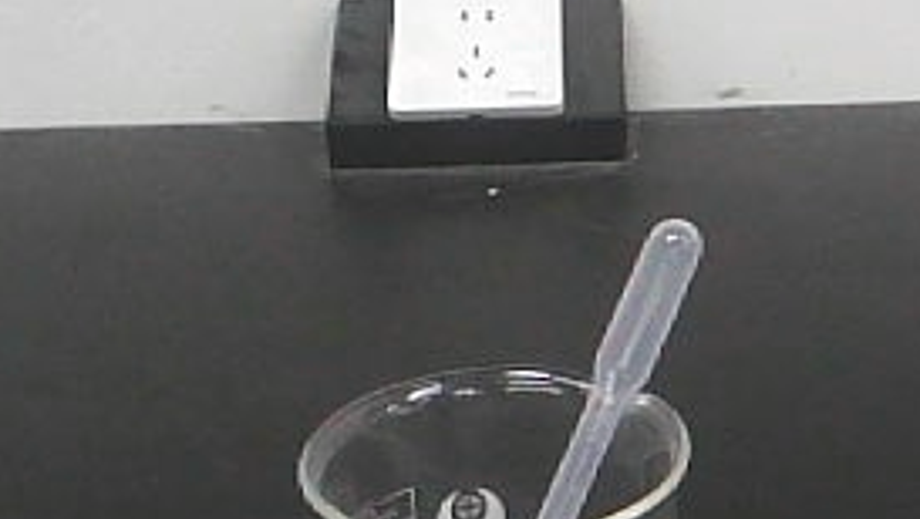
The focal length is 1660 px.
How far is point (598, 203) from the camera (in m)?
0.749
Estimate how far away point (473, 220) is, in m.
0.730
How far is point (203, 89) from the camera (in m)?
0.874
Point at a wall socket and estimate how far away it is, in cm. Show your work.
Location: (480, 45)
Edge pixels: (393, 53), (562, 46)
Apparent size = √((562 − 393)² + (53 − 46)²) = 169 px
Actual size ≈ 8.3 cm
Distance from the camera = focal length × actual size ÷ apparent size = 1660 × 8.3 ÷ 169 = 81.5 cm
